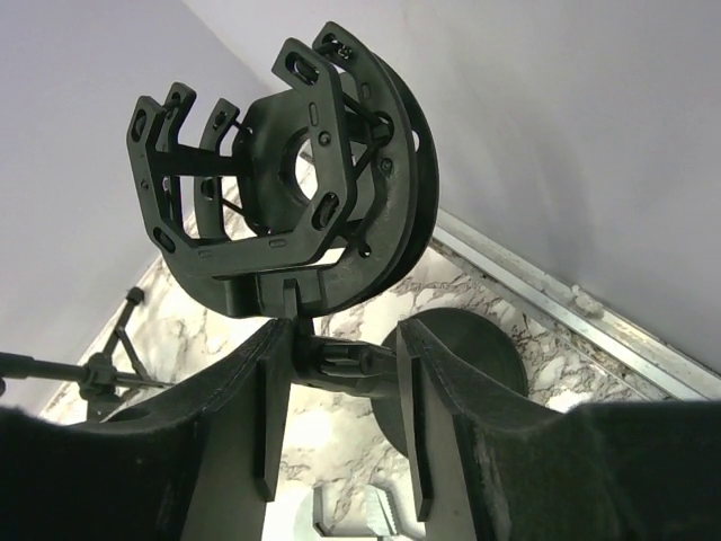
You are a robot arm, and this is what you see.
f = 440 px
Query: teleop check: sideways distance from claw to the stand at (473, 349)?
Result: Something like 3.1 inches to the right.
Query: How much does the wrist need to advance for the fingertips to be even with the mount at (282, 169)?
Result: The mount at (282, 169) is 2.6 inches ahead.
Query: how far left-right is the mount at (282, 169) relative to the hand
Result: 1.0 inches to the left, more or less.
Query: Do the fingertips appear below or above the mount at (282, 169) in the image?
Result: The fingertips appear below the mount at (282, 169) in the image.
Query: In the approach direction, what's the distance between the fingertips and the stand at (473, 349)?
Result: The stand at (473, 349) is 2.7 inches ahead.
